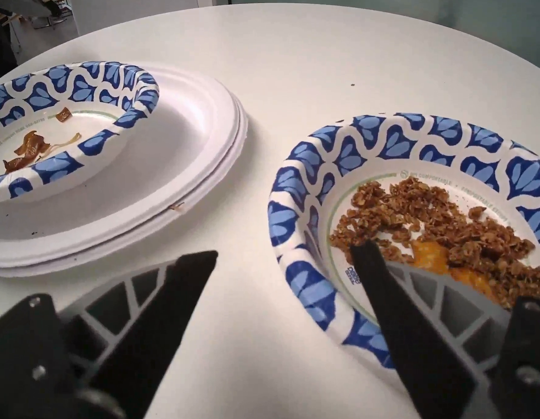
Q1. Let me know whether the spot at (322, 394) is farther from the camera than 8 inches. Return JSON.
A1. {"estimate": false}

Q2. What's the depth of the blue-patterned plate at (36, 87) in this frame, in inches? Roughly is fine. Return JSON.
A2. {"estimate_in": 9}

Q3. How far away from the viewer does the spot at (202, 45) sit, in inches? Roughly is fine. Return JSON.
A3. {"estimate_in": 17}

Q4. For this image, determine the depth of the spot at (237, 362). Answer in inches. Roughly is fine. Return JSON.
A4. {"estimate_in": 5}

